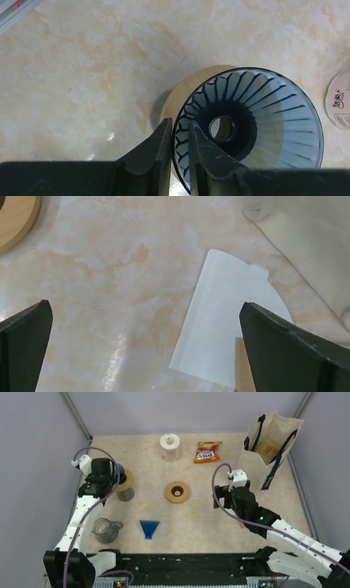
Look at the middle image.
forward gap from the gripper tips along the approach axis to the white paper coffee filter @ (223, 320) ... 2.6 inches
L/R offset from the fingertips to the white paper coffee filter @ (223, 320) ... 2.6 inches right
